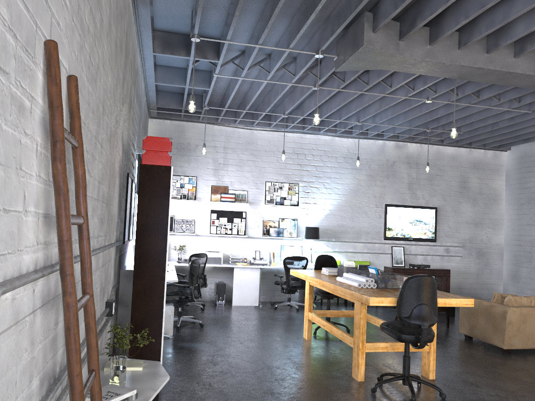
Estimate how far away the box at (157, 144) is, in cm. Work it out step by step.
Endpoints: (142, 142), (172, 144)
Physical size ≈ 27.1 cm
Apparent size = sqrt((172 - 142)^2 + (144 - 142)^2) = 30 px
Focal length ≈ 460 px
Depth = focal length * physical size / apparent size = 460 * 27.1 / 30 = 415.5 cm
